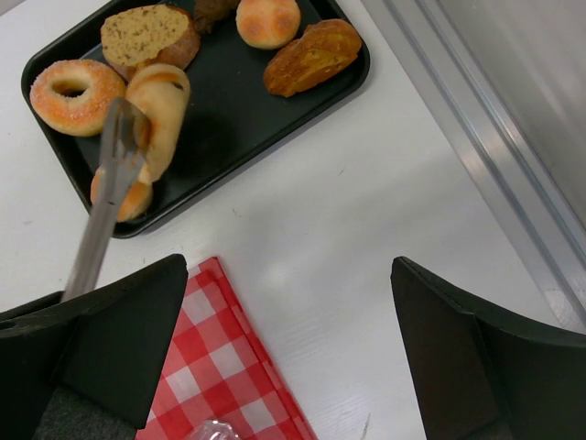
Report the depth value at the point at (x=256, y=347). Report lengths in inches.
~14.5 in
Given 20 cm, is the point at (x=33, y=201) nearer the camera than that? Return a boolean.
false
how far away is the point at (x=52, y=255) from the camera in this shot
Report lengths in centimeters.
~40.8 cm
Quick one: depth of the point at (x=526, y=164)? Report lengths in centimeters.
~37.9 cm
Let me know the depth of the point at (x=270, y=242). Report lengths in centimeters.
~38.3 cm
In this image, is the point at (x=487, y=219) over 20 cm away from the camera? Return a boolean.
true
